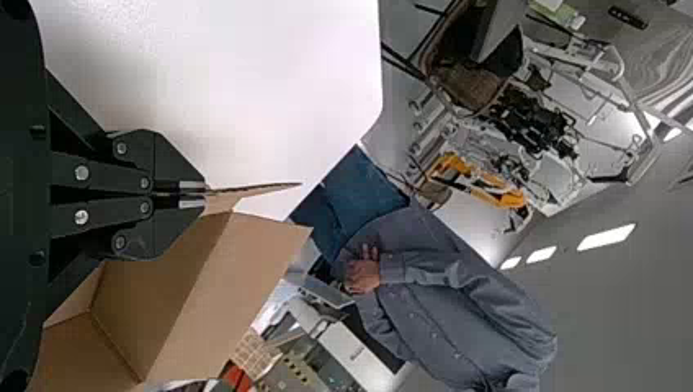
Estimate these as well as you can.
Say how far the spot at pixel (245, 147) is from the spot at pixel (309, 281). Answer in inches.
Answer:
35.8 inches
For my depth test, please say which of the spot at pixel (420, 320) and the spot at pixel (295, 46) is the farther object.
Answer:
the spot at pixel (420, 320)
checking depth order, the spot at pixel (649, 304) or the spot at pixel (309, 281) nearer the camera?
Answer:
the spot at pixel (309, 281)
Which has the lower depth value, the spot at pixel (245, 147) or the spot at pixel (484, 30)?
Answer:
the spot at pixel (245, 147)
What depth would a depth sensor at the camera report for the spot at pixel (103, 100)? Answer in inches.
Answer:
10.2 inches
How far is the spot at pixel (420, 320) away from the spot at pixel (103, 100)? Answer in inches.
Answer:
39.2 inches
